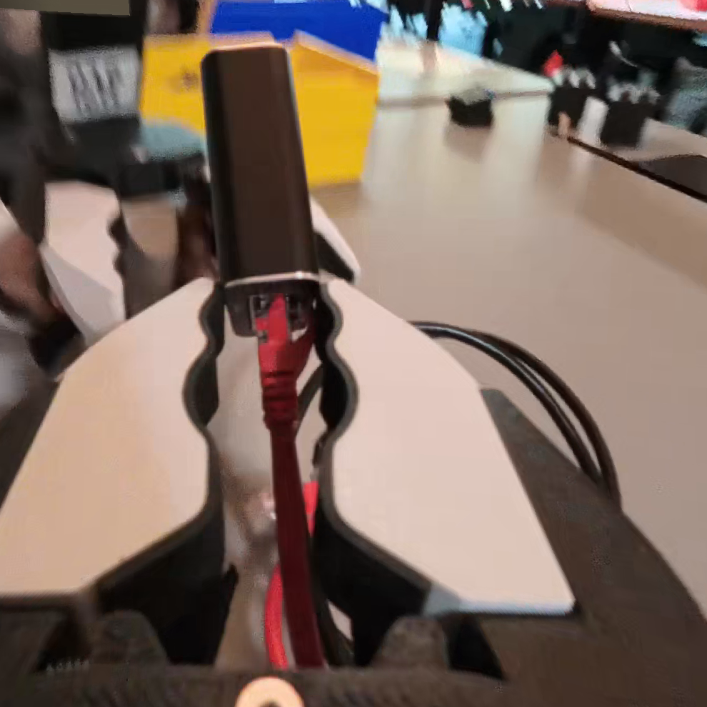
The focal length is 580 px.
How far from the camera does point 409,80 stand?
0.946m

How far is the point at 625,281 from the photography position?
452 mm

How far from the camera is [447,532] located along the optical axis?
7.6 centimetres

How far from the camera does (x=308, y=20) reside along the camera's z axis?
0.869 m

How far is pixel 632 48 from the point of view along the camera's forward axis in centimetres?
211.3

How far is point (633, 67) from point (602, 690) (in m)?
2.472

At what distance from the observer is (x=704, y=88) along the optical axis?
7.823 feet

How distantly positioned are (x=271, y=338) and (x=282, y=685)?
8.1 cm

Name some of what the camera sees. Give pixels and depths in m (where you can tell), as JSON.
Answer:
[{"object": "red ethernet cord", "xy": [281, 383]}, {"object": "black switch", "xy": [258, 168], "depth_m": 0.130}]

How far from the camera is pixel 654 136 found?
0.753 metres

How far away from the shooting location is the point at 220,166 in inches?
5.09

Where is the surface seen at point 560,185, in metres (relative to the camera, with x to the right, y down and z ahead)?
(0.198, -0.173, 0.603)

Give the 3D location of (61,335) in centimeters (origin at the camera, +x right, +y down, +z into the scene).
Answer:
(-13.9, -1.0, 25.3)
